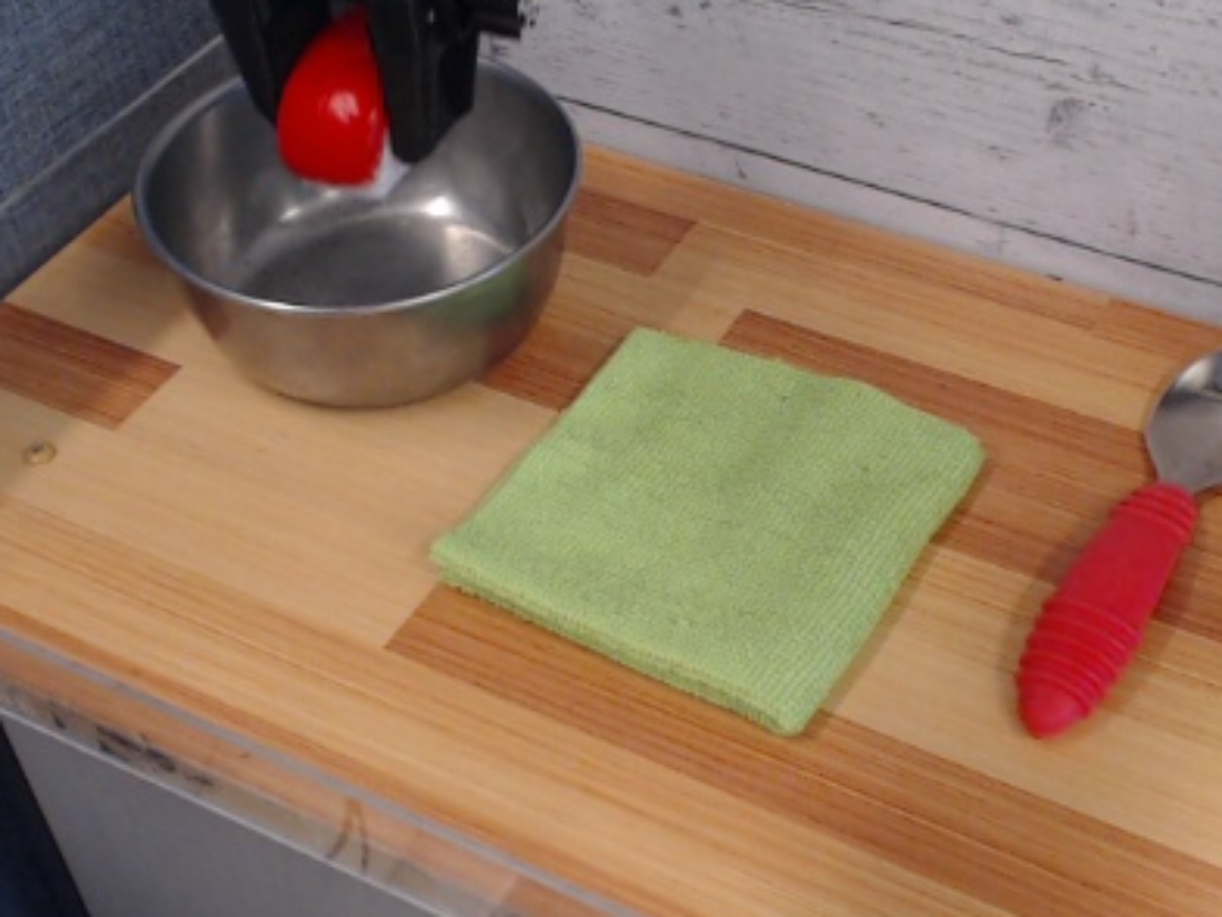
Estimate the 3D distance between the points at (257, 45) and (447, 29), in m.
0.052
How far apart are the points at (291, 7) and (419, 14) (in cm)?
5.5
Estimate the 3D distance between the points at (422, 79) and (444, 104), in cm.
2.5
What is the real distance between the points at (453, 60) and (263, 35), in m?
0.046
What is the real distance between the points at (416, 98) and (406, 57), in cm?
1.2
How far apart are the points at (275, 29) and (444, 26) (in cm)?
5.1
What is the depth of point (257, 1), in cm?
45.5
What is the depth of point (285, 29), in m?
0.469
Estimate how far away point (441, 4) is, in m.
0.438
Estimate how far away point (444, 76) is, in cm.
46.7
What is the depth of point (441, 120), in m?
0.472
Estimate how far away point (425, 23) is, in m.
0.435
